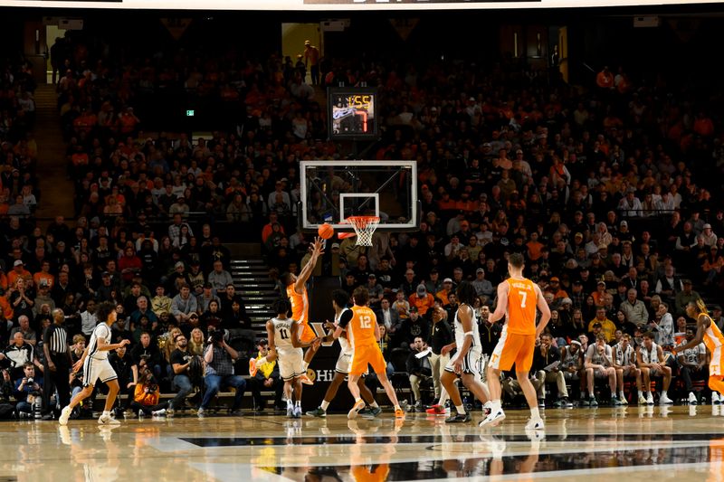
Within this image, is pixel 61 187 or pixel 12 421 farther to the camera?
pixel 61 187

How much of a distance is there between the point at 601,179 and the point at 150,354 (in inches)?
488

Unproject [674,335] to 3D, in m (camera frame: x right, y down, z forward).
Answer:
(5.86, 1.78, 20.75)

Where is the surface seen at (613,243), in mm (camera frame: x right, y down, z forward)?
(5370, 58, 23688)

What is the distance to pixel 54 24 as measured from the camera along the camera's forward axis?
28.5 metres

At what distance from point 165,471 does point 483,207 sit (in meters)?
15.7

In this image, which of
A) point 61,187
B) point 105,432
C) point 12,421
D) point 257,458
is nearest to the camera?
point 257,458

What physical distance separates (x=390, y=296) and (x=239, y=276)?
13.6 ft

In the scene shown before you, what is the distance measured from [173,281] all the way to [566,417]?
839 cm

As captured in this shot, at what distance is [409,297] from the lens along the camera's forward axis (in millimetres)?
20812

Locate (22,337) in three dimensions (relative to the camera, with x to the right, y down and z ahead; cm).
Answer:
(-549, 157, 1791)

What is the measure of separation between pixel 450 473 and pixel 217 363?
917 centimetres

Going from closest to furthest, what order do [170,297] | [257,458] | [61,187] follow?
[257,458] < [170,297] < [61,187]

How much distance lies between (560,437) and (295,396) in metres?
5.22

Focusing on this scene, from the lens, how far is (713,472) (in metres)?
8.71

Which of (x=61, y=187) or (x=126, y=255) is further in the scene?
(x=61, y=187)

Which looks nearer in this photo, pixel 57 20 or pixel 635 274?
pixel 635 274

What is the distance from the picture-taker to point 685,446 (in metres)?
10.7

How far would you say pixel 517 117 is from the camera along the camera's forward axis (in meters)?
28.4

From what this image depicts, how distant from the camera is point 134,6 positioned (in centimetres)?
2055

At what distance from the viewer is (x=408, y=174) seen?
19.5 meters

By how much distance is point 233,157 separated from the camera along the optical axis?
83.0ft

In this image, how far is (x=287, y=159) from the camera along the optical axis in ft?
82.8
